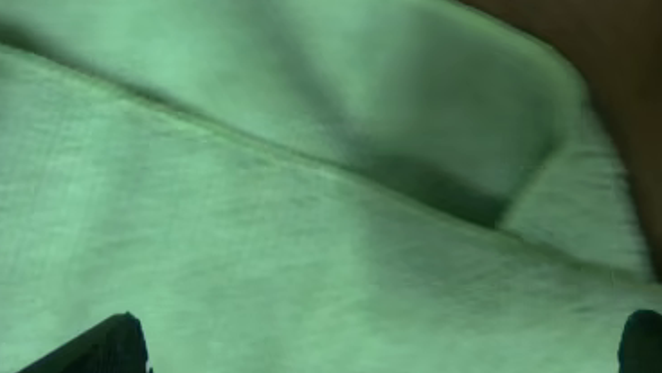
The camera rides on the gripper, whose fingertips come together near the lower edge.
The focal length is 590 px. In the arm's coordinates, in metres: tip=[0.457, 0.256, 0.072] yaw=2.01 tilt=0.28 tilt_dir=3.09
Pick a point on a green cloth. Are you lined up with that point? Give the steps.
Green cloth: at (157, 119)
Where the gripper would land: (339, 215)
Gap right in the image ≈ -0.049 m
Gap up in the image ≈ 0.029 m
Image right, in the arm's axes = (cos(yaw), sin(yaw)) = (cos(2.01), sin(2.01)) = (-0.425, 0.905)
Image up, in the arm's axes = (-sin(yaw), cos(yaw)) = (-0.905, -0.425)
Move = gap right × image right + gap up × image up = -0.049 × (-0.425, 0.905) + 0.029 × (-0.905, -0.425) = (-0.005, -0.057) m
Goal = tip + move = (0.457, 0.256) + (-0.005, -0.057) = (0.452, 0.199) m
Distance to move = √((-0.005)² + (-0.057)²) = 0.057 m
Lined up (within 0.02 m)? 0.057 ≥ 0.02, so no
